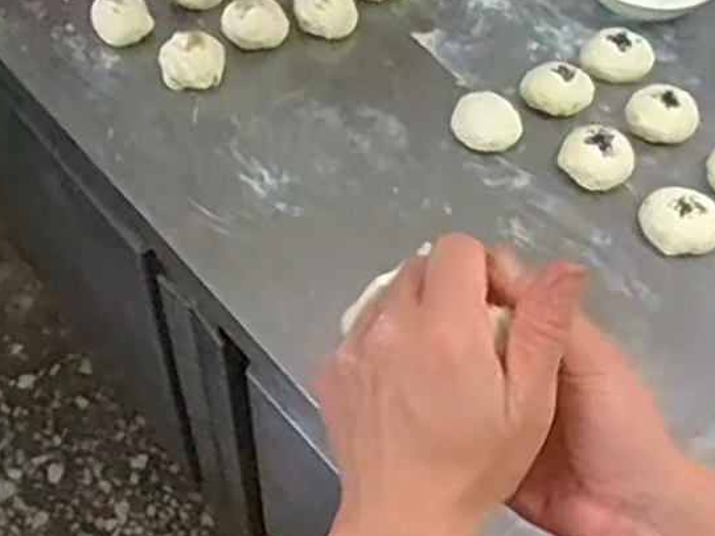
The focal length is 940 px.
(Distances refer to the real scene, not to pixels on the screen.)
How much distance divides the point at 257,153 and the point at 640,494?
68.2 centimetres

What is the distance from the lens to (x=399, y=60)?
109.5 cm

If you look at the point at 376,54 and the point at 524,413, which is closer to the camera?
the point at 524,413

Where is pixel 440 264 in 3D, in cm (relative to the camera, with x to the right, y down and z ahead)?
(3.2, -0.1, 36.0)

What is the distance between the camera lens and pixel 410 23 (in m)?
1.146

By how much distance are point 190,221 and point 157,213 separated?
36 mm

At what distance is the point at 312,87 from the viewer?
1.046 metres

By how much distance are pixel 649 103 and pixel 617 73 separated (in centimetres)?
8.0

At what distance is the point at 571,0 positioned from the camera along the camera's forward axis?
1191 mm

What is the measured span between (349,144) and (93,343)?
0.920 metres

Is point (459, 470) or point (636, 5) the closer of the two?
point (459, 470)

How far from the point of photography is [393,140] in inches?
39.56

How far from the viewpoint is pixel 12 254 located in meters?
1.858

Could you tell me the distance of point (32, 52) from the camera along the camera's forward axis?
1058 mm

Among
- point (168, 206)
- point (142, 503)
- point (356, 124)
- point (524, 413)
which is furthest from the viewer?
point (142, 503)

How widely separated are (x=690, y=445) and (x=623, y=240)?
0.724 feet

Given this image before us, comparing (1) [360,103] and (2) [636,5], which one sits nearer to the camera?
(1) [360,103]

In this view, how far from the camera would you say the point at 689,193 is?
0.901 meters

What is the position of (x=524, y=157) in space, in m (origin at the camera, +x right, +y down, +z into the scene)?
(0.175, -0.116, 0.981)

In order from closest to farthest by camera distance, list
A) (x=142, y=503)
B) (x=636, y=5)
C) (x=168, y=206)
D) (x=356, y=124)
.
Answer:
(x=168, y=206) < (x=356, y=124) < (x=636, y=5) < (x=142, y=503)

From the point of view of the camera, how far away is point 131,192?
3.059 feet

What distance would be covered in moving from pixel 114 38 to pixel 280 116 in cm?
23.3

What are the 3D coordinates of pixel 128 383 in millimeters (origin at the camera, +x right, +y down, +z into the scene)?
(-415, 210, 1702)
